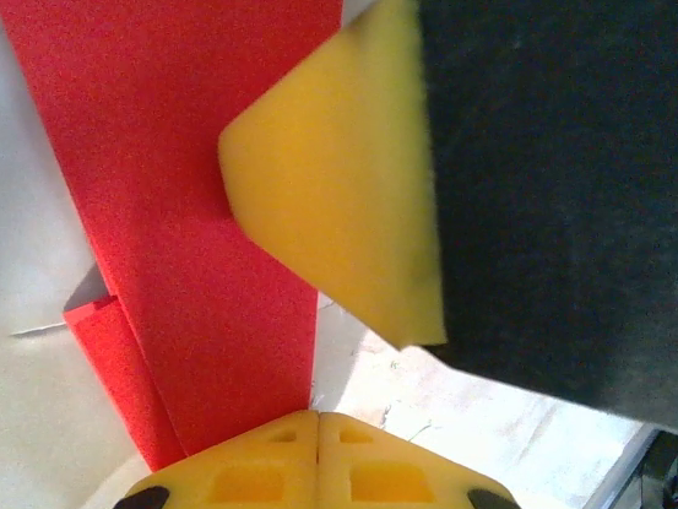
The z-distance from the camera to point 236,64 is 7.0 cm.
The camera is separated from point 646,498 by 23.1 cm.
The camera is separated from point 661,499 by 22.7 cm.
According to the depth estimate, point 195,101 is 6.7 cm from the camera.
